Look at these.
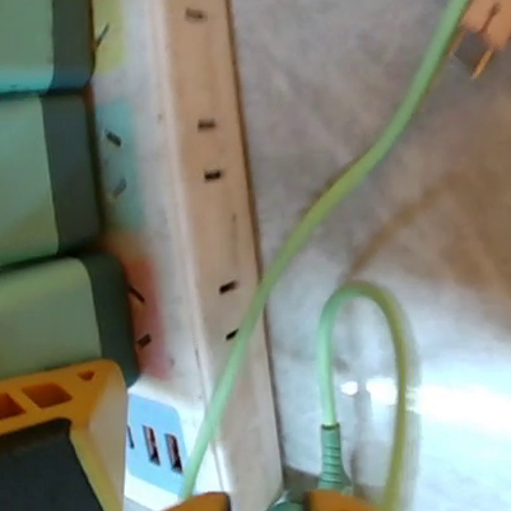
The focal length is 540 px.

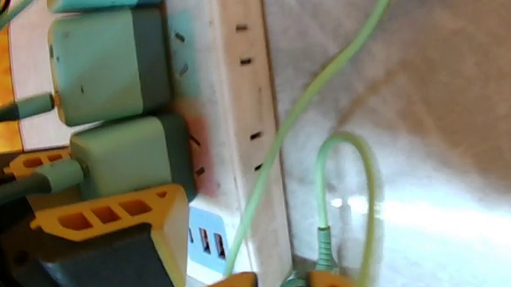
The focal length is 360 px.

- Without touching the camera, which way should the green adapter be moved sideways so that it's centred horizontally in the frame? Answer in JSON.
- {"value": "right"}
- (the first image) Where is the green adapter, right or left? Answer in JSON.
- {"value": "left"}
